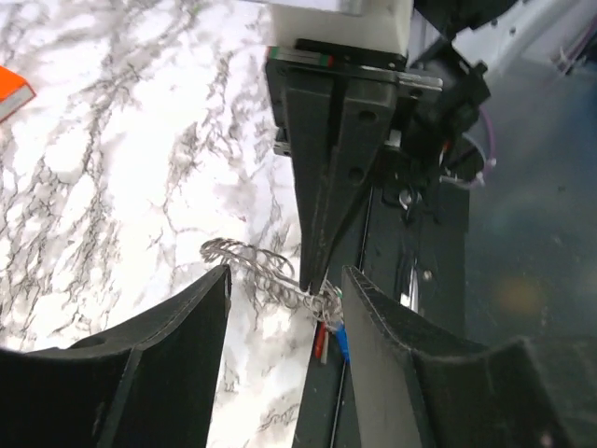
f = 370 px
**If I'm looking through this camera, how far away is pixel (287, 172)?
(A) 213 mm
(B) 459 mm**
B

**Between pixel (418, 180) and pixel (385, 355), which is nearer the lens?
(A) pixel (385, 355)
(B) pixel (418, 180)**
A

**Let me know the depth of pixel (118, 305).
(A) 630 mm
(B) 363 mm**
B

**Depth to pixel (577, 157), please.
(A) 2466 mm
(B) 250 mm
(C) 536 mm
(D) 1150 mm**
C

**What distance is pixel (84, 54) from the camera at?
(A) 498 mm
(B) 321 mm**
A

**Please tell me the depth of pixel (119, 80) as seen from the camera.
(A) 487 mm
(B) 955 mm**
A

**Estimate the distance that separates pixel (418, 180) and pixel (84, 54).
(A) 484 mm
(B) 1023 mm
(C) 229 mm
(D) 109 mm**
A

